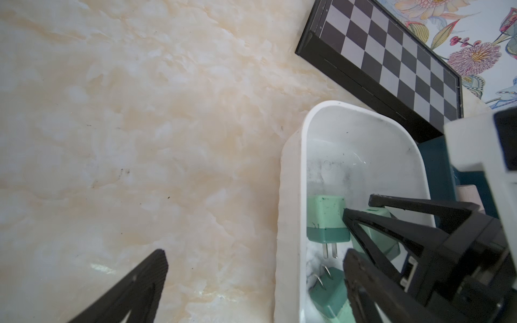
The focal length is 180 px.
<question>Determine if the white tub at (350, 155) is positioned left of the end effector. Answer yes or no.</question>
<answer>No</answer>
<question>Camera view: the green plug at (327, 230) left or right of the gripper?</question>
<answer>Right</answer>
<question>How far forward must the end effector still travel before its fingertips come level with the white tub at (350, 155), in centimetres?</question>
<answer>Approximately 15.8 cm</answer>
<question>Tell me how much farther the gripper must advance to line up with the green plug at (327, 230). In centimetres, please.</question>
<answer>Approximately 5.9 cm</answer>
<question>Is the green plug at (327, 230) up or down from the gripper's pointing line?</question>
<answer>Down</answer>
